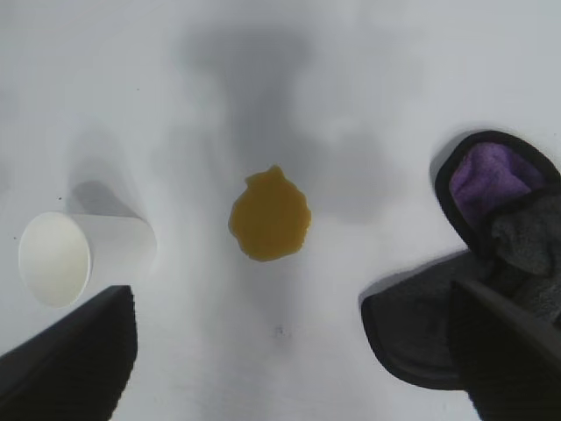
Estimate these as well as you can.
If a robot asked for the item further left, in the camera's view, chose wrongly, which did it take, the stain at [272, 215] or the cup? The stain
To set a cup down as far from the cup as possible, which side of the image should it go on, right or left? Right
